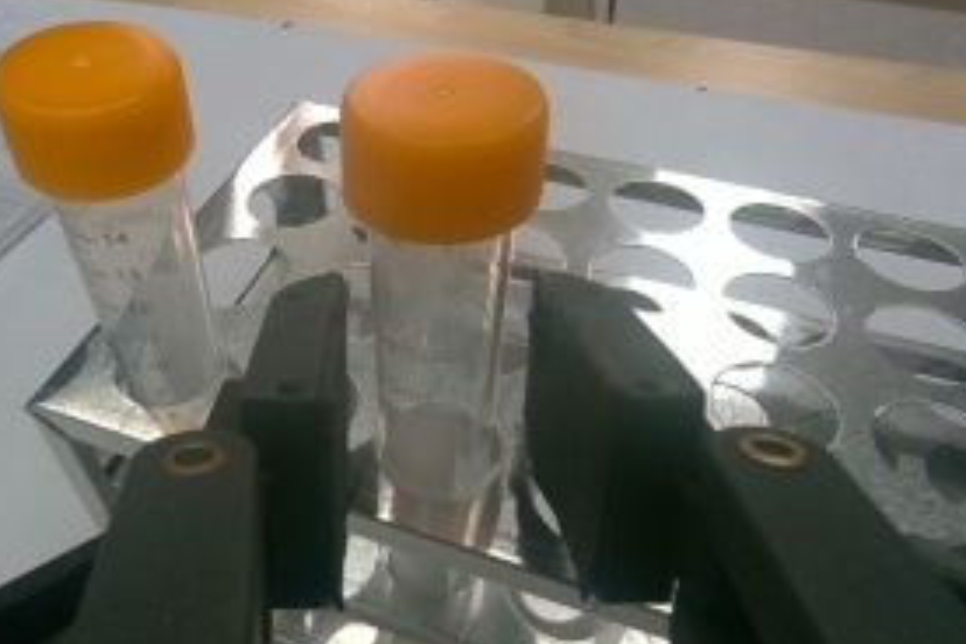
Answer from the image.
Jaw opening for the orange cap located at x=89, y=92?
2 cm
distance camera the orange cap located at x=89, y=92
8 cm
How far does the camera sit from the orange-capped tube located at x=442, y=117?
7 cm
